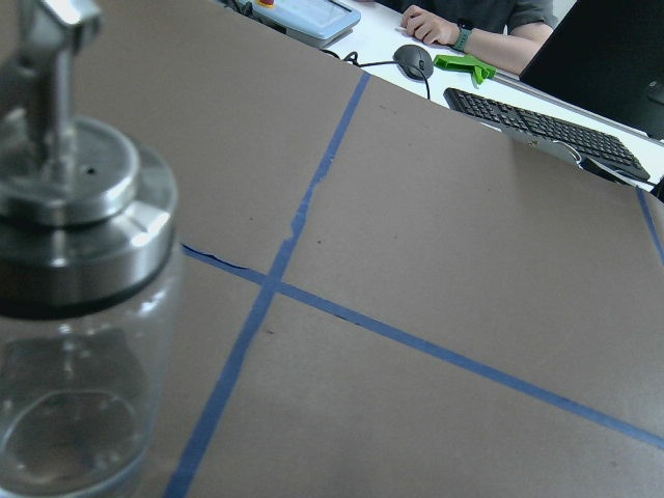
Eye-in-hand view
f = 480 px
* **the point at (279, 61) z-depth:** 22.0 inches
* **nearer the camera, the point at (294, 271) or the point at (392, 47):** the point at (294, 271)
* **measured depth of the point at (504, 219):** 19.3 inches
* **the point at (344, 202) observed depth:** 16.4 inches
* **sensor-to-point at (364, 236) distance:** 15.5 inches
